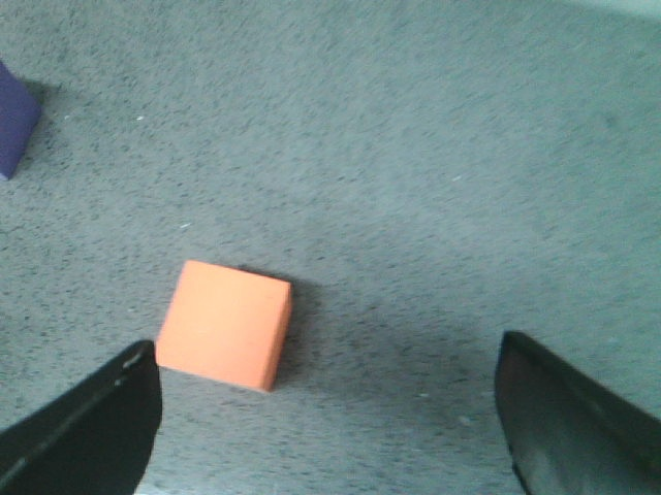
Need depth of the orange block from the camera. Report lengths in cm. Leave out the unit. 27.9
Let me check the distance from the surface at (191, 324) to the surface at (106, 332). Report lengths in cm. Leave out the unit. 8.9
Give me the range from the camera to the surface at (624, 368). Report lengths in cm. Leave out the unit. 34.5
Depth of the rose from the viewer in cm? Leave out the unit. Not in frame.
